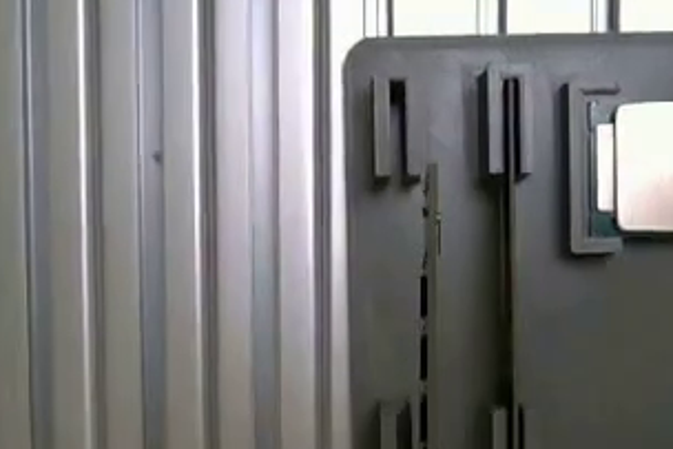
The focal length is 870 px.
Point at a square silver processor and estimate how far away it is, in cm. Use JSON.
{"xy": [671, 158], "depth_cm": 28.4}
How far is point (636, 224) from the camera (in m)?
0.285
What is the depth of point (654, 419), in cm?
30.2
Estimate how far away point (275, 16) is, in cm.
30.4
